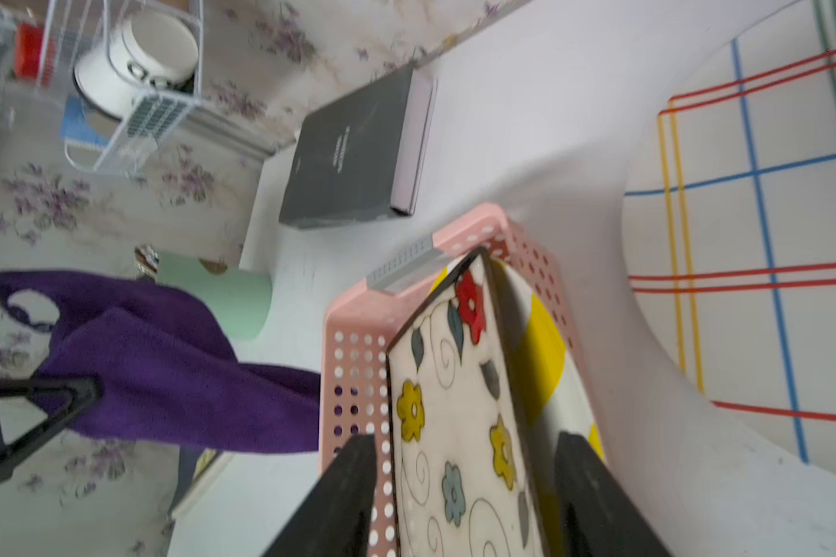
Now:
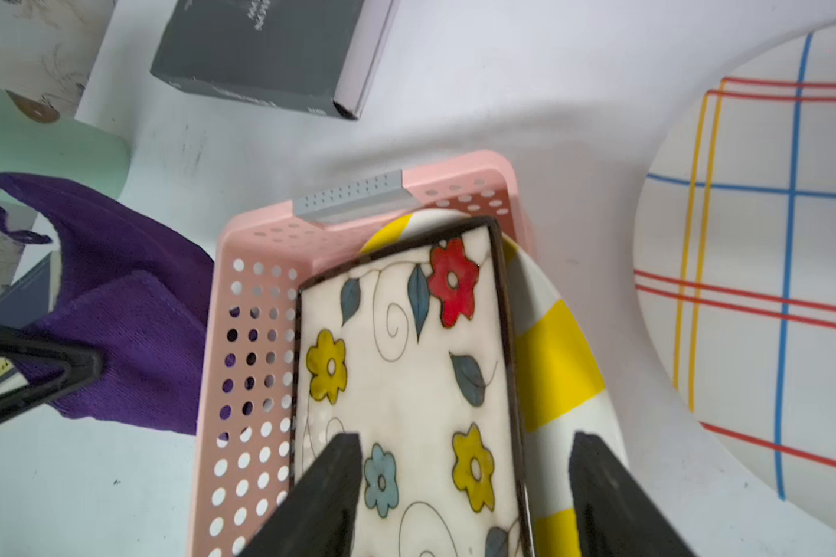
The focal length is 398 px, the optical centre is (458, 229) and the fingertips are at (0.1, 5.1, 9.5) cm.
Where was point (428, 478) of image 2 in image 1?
[480, 476]
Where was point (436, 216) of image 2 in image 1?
[458, 261]
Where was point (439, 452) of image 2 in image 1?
[483, 449]
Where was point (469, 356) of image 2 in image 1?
[489, 361]
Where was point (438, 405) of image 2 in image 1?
[478, 410]
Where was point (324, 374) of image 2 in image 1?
[410, 417]
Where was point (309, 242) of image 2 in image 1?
[387, 311]
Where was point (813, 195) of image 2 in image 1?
[775, 169]
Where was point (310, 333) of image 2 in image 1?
[398, 386]
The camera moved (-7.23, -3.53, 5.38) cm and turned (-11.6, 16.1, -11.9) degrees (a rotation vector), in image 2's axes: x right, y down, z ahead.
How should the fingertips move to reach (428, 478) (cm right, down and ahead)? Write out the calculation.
Same point in image 1: (480, 476)
Lens distortion: small
Corrected for the turn = (480, 476) rotated by (11.6, -16.1, 11.9) degrees = (329, 371)
Parallax in y = 371 − 478 = -107 px
Pixels from centre = 371 − 229 = 142 px
Depth = (focal length × move down − pixels from centre × move ahead) / parallax = (398 × (-3.53) − 142 × 5.38) / (-107) = (-1404.94 − 763.96) / (-107) = -2168.9 / (-107) = 20.3 cm
Right of the camera ≈ -1.6 cm
Down from the camera ≈ 11.9 cm
From the fingertips = (right, down, depth) − fingertips = (-1.6, 11.9, 20.3) − (0.1, 5.1, 9.5) = (-1.7, 6.8, 10.8) cm
Between the fingers? no
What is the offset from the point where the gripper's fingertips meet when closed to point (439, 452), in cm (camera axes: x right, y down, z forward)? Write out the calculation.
Same point in image 1: (483, 449)
Lens distortion: small
Corrected for the turn = (483, 449) rotated by (11.6, -16.1, 11.9) degrees = (337, 348)
Parallax in y = 348 − 452 = -104 px
Pixels from centre = 348 − 229 = 119 px
Depth = (focal length × move down − pixels from centre × move ahead) / parallax = (398 × (-3.53) − 119 × 5.38) / (-104) = (-1404.94 − 640.22) / (-104) = -2045.16 / (-104) = 19.7 cm
Right of the camera ≈ -1.0 cm
Down from the camera ≈ 10.4 cm
From the fingertips = (right, down, depth) − fingertips = (-1.0, 10.4, 19.7) − (0.1, 5.1, 9.5) = (-1.1, 5.3, 10.2) cm
Between the fingers? no
